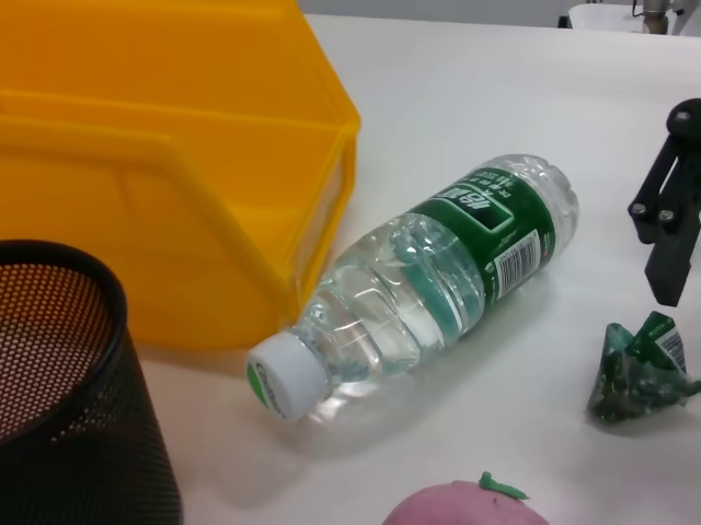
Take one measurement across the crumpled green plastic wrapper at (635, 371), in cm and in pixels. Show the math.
Actual span ≈ 3.6 cm
Endpoints: (620, 325), (650, 413)
Span in pixels = √((650 − 620)² + (413 − 325)²) = 93 px
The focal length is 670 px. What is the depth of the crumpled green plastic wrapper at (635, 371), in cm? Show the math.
Distance from the camera = focal length × actual span ÷ span in pixels = 670 × 3.6 ÷ 93 = 25.9 cm
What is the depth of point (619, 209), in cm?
39.0
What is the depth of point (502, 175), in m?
0.310
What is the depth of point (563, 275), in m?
0.347
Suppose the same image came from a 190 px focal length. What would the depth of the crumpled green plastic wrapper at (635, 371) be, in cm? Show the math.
Distance from the camera = focal length × actual span ÷ span in pixels = 190 × 3.6 ÷ 93 = 7.4 cm
